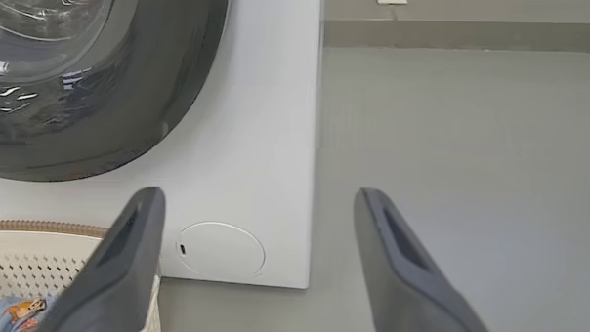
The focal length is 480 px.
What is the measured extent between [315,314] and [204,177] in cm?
22.9

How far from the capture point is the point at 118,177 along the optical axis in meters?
0.50

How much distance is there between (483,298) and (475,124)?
0.38 m

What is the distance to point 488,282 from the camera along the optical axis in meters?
0.64

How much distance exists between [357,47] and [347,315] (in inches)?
27.31

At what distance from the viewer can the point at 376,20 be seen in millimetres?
1073

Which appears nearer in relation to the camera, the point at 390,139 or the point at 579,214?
the point at 579,214

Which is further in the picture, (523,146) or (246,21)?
(523,146)

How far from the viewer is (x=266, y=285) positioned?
0.60 metres

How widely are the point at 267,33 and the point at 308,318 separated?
1.174 ft

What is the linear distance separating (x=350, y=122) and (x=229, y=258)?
16.47 inches

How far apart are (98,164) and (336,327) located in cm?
33.3

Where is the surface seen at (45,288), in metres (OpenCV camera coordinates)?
(-0.301, 0.149, 0.566)

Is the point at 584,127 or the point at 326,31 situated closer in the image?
the point at 584,127

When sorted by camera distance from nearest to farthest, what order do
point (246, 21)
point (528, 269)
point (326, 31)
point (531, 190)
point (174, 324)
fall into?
point (246, 21), point (174, 324), point (528, 269), point (531, 190), point (326, 31)

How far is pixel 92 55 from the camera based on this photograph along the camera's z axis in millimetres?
392

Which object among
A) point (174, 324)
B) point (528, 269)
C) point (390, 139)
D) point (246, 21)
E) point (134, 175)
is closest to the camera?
point (246, 21)

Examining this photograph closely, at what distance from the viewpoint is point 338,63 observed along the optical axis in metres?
1.07

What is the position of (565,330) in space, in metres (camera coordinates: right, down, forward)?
(0.302, 0.184, 0.589)

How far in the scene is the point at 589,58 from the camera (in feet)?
3.54

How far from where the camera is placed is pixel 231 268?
58.0 centimetres

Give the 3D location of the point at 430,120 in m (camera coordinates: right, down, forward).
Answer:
(0.242, -0.084, 0.901)

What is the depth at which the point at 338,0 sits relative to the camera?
3.768 feet
